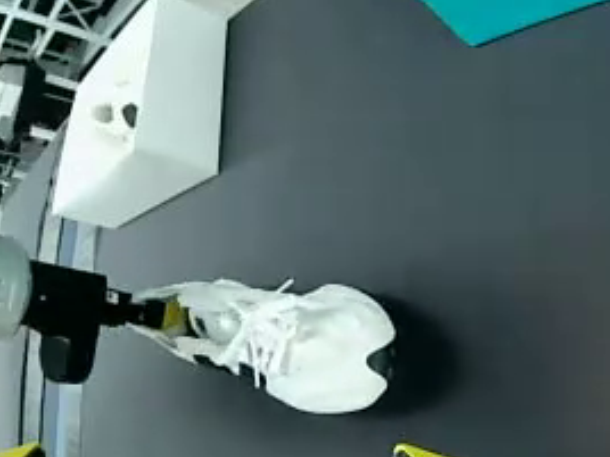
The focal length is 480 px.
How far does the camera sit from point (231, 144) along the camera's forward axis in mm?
686

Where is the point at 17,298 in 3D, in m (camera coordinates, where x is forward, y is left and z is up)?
(0.331, 0.229, -0.053)

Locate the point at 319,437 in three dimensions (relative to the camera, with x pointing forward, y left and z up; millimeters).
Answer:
(450, -20, -209)

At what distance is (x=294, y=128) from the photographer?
593 mm

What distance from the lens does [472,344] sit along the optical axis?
368 mm

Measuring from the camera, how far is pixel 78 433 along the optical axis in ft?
2.938

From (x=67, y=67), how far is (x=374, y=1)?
4.486m

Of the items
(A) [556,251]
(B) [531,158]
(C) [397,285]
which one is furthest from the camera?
(C) [397,285]

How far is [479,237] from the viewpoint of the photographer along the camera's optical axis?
38.7 centimetres

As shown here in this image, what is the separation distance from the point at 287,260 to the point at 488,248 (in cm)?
24.2

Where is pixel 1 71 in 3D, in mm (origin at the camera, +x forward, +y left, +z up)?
(3126, 2349, 1344)

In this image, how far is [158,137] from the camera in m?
0.626

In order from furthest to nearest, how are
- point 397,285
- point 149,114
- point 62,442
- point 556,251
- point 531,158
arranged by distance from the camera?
point 62,442
point 149,114
point 397,285
point 531,158
point 556,251

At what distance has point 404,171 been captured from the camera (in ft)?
1.504

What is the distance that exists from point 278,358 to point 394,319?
0.419 feet

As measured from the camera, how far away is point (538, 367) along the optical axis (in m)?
0.323

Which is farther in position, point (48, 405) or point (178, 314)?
point (48, 405)

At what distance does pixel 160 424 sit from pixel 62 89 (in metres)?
3.909

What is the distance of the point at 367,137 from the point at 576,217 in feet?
0.791

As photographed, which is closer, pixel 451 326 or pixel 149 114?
pixel 451 326

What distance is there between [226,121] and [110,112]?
0.341 m

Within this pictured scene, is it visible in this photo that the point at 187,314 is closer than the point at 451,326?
No

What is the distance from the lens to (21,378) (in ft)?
4.402
